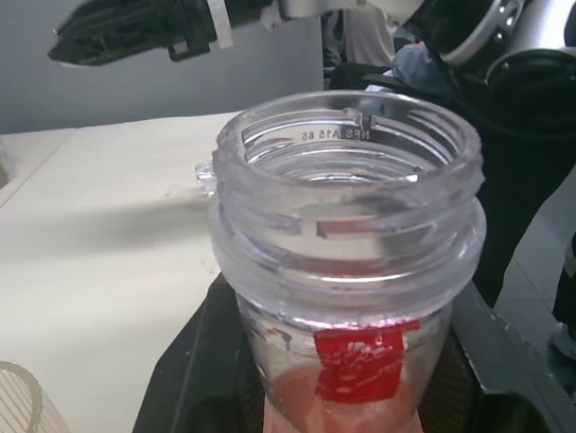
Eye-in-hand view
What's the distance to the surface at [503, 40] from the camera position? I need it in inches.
Approx. 10.2 in
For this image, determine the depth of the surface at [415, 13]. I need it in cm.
Approx. 26.1 cm
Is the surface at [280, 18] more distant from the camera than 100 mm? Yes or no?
Yes
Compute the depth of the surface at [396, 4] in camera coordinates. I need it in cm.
Approx. 25.9 cm
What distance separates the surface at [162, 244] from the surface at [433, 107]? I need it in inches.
Approx. 12.7 in
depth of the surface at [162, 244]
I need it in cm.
Approx. 35.8 cm
